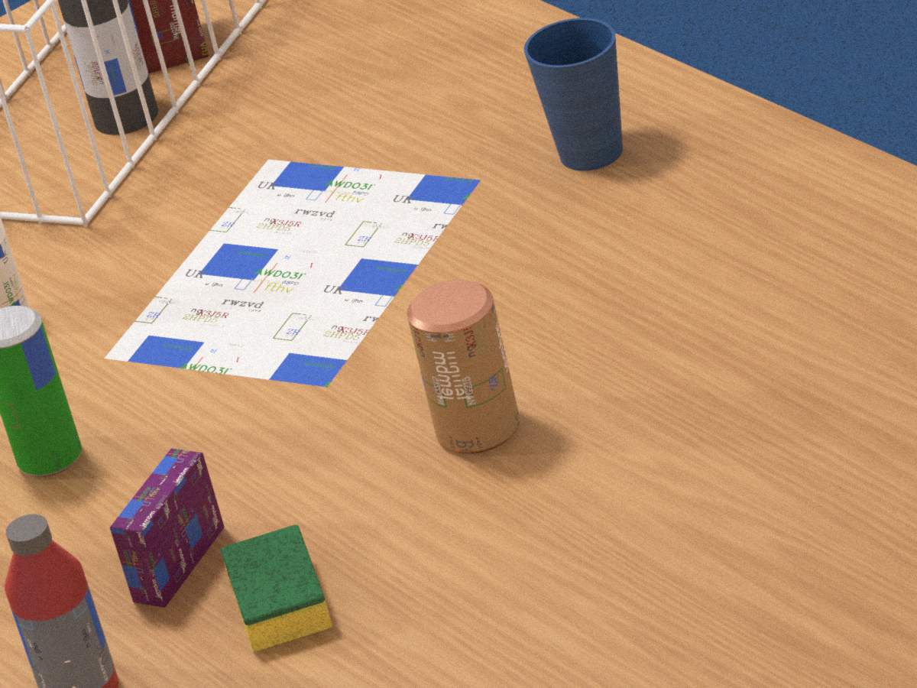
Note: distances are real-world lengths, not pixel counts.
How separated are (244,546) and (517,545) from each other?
0.201 m

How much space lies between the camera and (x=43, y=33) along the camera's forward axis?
3258 millimetres

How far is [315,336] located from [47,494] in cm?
26.3

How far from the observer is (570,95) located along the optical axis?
9.407ft

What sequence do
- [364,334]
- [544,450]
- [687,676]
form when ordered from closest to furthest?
[687,676] → [544,450] → [364,334]

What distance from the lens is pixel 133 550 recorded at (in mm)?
2519

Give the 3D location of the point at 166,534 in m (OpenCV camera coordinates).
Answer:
(-0.215, 0.141, 2.534)

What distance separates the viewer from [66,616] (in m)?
2.414

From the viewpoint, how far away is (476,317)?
2.561 meters

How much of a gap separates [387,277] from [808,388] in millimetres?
409

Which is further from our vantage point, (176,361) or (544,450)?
(176,361)

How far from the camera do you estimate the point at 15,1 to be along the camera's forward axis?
17.170ft

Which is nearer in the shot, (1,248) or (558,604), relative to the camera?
(558,604)

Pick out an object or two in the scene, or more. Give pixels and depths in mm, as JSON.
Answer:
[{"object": "sponge", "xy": [276, 588], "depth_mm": 2487}, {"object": "bottle", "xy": [55, 611], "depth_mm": 2408}]

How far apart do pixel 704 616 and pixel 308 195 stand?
0.706 meters

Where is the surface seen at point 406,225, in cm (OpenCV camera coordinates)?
(-4.4, -10.0, 290.5)

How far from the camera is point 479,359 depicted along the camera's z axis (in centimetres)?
257.6

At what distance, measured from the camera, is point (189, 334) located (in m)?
2.832
